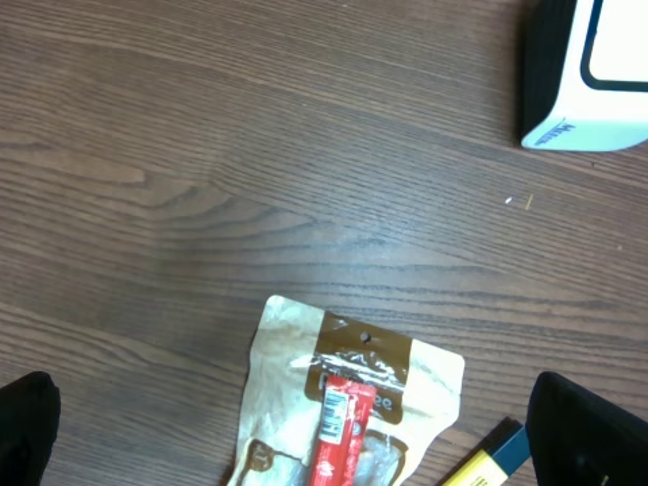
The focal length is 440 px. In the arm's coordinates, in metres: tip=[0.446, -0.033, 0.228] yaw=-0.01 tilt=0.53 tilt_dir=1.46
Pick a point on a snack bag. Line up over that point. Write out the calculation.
Snack bag: at (313, 344)
Spot straight below the gripper: (268, 311)
Gap right in the image ≈ 0.032 m
Gap up in the image ≈ -0.023 m
Image right, in the arm's axes = (cos(yaw), sin(yaw)) = (cos(-0.01), sin(-0.01)) = (1.000, -0.010)
Image up, in the arm's axes = (-sin(yaw), cos(yaw)) = (0.010, 1.000)
Move = gap right × image right + gap up × image up = 0.032 × (1.000, -0.010) + (-0.023) × (0.010, 1.000) = (0.032, -0.023) m
New position = tip + move = (0.446, -0.033) + (0.032, -0.023) = (0.478, -0.056) m
Length of the move = √(0.032² + (-0.023)²) = 0.039 m
Lined up to begin with (within 0.02 m)? 0.039 ≥ 0.02, so no
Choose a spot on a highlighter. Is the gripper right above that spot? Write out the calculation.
Highlighter: at (496, 461)
Spot straight below the gripper: (268, 311)
Gap right in the image ≈ 0.164 m
Gap up in the image ≈ -0.104 m
Image right, in the arm's axes = (cos(yaw), sin(yaw)) = (cos(-0.01), sin(-0.01)) = (1.000, -0.010)
Image up, in the arm's axes = (-sin(yaw), cos(yaw)) = (0.010, 1.000)
Move = gap right × image right + gap up × image up = 0.164 × (1.000, -0.010) + (-0.104) × (0.010, 1.000) = (0.163, -0.106) m
New position = tip + move = (0.446, -0.033) + (0.163, -0.106) = (0.609, -0.139) m
Length of the move = √(0.163² + (-0.106)²) = 0.194 m
Lined up (within 0.02 m)? 0.194 ≥ 0.02, so no
